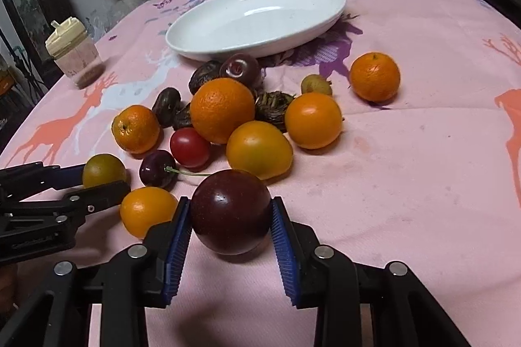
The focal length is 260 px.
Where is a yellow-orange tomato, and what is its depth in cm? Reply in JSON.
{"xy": [313, 118], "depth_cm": 15.3}
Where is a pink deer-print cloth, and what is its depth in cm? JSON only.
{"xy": [444, 179], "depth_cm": 11.7}
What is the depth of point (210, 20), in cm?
39.4
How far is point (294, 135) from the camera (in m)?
0.16
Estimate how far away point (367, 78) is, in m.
0.17
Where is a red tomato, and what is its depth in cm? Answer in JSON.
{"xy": [189, 148], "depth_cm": 17.8}
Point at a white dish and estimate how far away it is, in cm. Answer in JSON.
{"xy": [265, 19], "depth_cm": 34.3}
